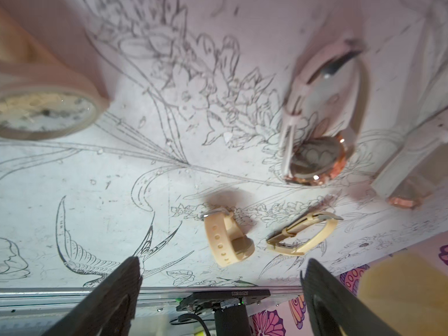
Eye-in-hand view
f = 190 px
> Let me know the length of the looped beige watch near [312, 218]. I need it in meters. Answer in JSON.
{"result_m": 0.065}
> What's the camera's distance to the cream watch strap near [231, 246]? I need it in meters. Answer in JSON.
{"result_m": 0.126}
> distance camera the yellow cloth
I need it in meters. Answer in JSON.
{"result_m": 0.135}
